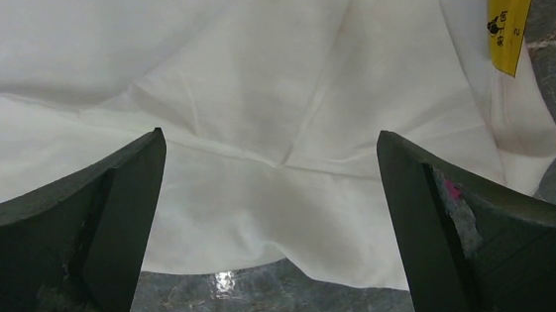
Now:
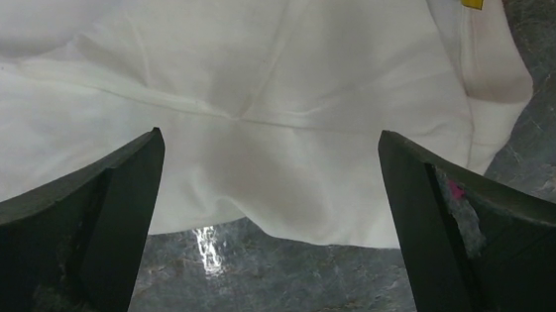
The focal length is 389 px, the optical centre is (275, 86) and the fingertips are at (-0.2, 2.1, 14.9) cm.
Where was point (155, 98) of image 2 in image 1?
[203, 145]
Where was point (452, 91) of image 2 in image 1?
[484, 145]
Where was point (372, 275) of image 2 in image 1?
out of view
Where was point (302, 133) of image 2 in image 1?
[340, 179]
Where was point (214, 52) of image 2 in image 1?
[258, 102]
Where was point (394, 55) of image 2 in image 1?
[428, 109]
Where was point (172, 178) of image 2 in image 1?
[220, 222]
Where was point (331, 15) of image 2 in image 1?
[368, 70]
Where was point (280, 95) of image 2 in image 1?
[320, 144]
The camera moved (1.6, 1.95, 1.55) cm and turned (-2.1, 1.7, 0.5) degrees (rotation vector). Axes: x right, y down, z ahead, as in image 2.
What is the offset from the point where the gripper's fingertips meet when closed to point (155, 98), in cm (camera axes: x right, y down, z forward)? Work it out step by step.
Match in image 1: (203, 145)
Lens distortion: small
Corrected for the turn = (203, 145) rotated by (2.1, -1.7, -0.5) degrees = (192, 131)
Parallax in x = 192 - 155 = 37 px
Pixels from centre = 192 - 275 = -83 px
Depth = (focal length × move right - pixels from centre × move ahead) / parallax = (389 × 1.6 - (-83) × 1.55) / 37 = (622.4 - (-128.65)) / 37 = 751.05 / 37 = 20.3 cm
Right of the camera = (x - centre x) × depth / focal length = (155 - 275) × 20.3 / 389 = -6.3 cm
Down from the camera = (y - centre y) × depth / focal length = (98 - 86) × 20.3 / 389 = 0.6 cm
From the fingertips = (right, down, depth) - fingertips = (-6.3, 0.6, 20.3) - (-0.2, 2.1, 14.9) = (-6.1, -1.5, 5.4) cm
If I closed now, would that point be between the fingertips? no
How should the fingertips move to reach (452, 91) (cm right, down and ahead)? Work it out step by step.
Match in image 1: (484, 145)
Lens distortion: small
Corrected for the turn = (484, 145) rotated by (2.1, -1.7, -0.5) degrees = (469, 128)
Parallax in y = 128 - 91 = 37 px
Pixels from centre = 128 - 86 = 42 px
Depth = (focal length × move down - pixels from centre × move ahead) / parallax = (389 × 1.95 - 42 × 1.55) / 37 = (758.55 - 65.1) / 37 = 693.45 / 37 = 18.7 cm
Right of the camera = (x - centre x) × depth / focal length = (452 - 275) × 18.7 / 389 = 8.5 cm
Down from the camera = (y - centre y) × depth / focal length = (91 - 86) × 18.7 / 389 = 0.2 cm
From the fingertips = (right, down, depth) - fingertips = (8.5, 0.2, 18.7) - (-0.2, 2.1, 14.9) = (8.7, -1.9, 3.8) cm
If I closed now, would that point be between the fingertips? no
